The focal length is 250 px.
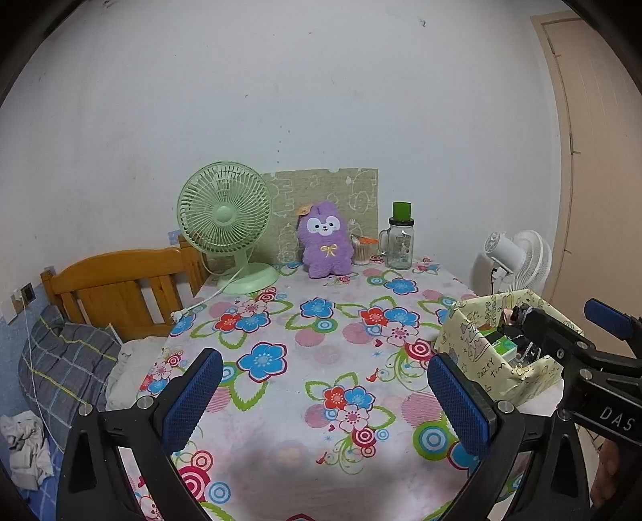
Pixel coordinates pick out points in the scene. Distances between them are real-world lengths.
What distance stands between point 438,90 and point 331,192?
21.75 inches

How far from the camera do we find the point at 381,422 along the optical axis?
0.264 meters

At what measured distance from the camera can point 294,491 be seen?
0.606ft

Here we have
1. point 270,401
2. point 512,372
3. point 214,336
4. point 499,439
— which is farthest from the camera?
point 214,336

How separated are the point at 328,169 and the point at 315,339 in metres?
0.505

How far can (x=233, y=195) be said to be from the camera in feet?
1.554

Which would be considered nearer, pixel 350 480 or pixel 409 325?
pixel 350 480

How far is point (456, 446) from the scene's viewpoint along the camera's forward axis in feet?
0.692

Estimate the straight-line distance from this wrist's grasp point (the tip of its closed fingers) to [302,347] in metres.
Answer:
0.291

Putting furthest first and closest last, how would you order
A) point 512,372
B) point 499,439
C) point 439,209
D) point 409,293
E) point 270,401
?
point 439,209 → point 409,293 → point 270,401 → point 512,372 → point 499,439

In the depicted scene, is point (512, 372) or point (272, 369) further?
point (272, 369)

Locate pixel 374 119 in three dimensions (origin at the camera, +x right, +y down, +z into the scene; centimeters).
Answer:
(15.6, -49.4, 63.0)

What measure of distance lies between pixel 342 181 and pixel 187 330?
0.585 meters

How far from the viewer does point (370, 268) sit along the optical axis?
70.0 cm

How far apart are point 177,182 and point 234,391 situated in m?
0.640

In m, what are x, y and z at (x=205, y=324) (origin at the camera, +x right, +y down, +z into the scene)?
(-0.251, 0.094, 0.475)

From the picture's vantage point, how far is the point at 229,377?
1.125 feet

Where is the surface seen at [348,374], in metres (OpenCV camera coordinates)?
(0.036, 0.140, 0.346)

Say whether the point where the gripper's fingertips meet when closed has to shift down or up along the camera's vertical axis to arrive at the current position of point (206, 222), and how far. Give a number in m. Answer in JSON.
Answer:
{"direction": "up", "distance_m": 0.159}

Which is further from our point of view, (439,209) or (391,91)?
(439,209)

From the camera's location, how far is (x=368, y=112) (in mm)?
618

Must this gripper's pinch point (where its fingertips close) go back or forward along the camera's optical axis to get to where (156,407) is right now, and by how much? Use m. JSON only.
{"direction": "back", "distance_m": 0.068}

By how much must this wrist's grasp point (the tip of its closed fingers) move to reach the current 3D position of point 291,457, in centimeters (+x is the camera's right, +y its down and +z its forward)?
(-3.6, 16.6, 9.5)

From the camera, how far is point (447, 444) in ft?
0.709

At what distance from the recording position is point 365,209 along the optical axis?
0.749 meters

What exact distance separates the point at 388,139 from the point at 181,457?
0.882 meters

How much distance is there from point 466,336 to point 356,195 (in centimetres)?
57.0
